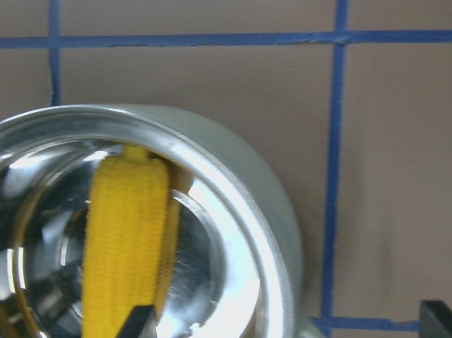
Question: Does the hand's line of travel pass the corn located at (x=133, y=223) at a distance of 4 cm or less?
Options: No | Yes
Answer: No

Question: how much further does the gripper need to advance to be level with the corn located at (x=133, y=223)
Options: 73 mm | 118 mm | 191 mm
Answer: 118 mm

